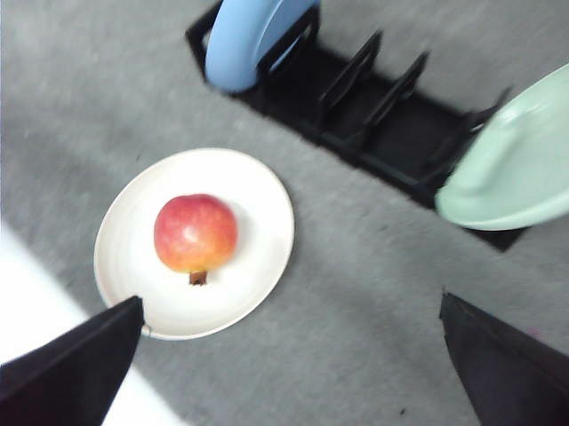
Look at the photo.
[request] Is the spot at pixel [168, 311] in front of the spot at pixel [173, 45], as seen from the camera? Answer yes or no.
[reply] Yes.
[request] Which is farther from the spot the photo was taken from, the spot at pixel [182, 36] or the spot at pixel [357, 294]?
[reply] The spot at pixel [182, 36].
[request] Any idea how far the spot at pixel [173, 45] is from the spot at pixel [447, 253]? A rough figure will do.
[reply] Roughly 447 mm.
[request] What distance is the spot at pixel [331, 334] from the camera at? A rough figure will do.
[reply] Roughly 371 mm.
